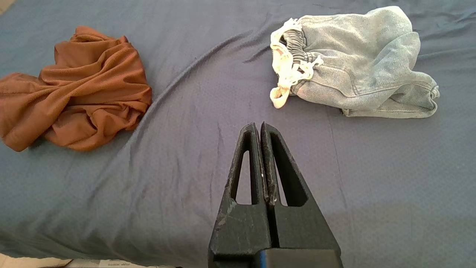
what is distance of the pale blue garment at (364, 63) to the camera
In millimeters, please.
approx. 355 mm
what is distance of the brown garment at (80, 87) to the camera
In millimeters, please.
approx. 382 mm
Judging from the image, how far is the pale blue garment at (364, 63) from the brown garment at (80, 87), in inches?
approx. 17.7 in
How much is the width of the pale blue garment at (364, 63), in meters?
approx. 0.200 m
